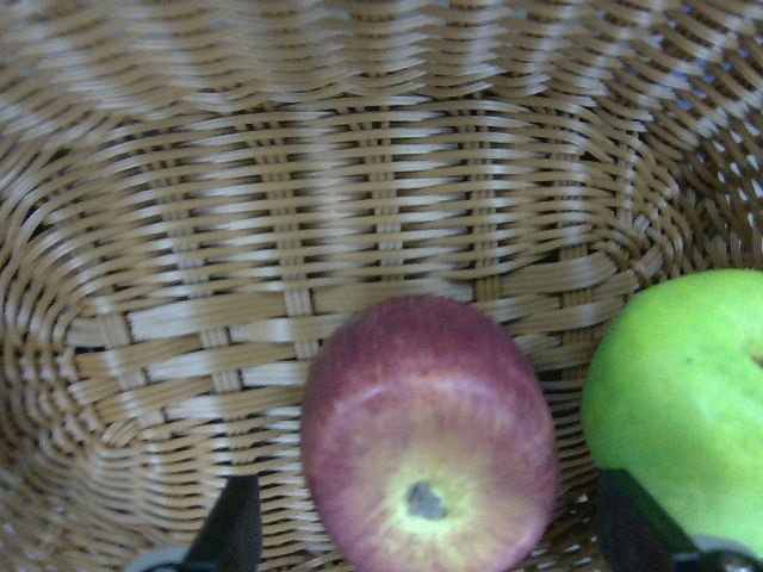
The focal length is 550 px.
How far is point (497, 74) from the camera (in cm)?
18.2
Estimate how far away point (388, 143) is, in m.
0.186
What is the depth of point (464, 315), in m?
0.159
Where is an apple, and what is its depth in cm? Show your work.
Position in the image: (427, 443)
Edges: (301, 433), (553, 433)
Span in pixels = 553 - 301 = 252 px
Physical span ≈ 6.7 cm
Distance = focal length × physical span / span in pixels = 550 × 6.7 / 252 = 14.6 cm
